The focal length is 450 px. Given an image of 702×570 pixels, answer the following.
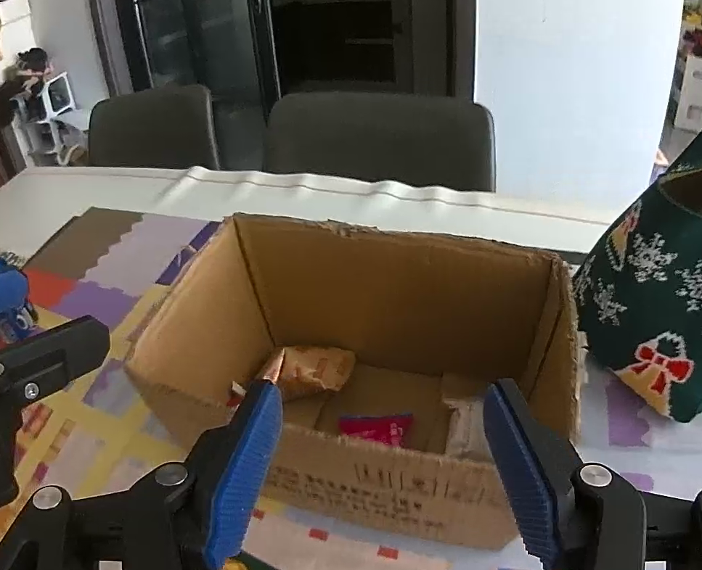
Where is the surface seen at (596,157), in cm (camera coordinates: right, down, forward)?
(76.4, -39.8, 120.7)

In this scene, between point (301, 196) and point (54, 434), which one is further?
point (301, 196)

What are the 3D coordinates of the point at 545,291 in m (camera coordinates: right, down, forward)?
(0.126, 0.005, 0.272)

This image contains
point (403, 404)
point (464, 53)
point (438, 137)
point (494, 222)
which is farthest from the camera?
point (464, 53)

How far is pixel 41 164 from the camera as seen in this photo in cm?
184.3

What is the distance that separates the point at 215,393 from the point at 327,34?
2893 mm

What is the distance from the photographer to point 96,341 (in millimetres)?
128

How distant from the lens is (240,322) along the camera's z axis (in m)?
0.351

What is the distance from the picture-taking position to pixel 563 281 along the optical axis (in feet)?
0.794

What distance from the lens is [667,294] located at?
0.264 meters

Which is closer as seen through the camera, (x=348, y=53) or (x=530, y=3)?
(x=530, y=3)

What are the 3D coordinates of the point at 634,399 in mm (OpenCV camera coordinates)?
(248, 104, 329)

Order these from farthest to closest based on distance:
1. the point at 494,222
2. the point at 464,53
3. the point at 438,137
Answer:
1. the point at 464,53
2. the point at 438,137
3. the point at 494,222

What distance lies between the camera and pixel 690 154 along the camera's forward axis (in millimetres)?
256

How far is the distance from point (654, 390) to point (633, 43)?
3.730ft

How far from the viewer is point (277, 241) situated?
320mm

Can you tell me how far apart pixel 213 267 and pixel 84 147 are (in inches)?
74.33

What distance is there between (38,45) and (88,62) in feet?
1.397

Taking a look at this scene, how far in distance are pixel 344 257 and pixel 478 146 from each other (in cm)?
40.1

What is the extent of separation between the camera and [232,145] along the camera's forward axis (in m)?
1.837

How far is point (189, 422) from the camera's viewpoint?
0.758 ft

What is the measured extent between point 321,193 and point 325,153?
87 millimetres

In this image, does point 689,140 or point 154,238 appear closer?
point 154,238
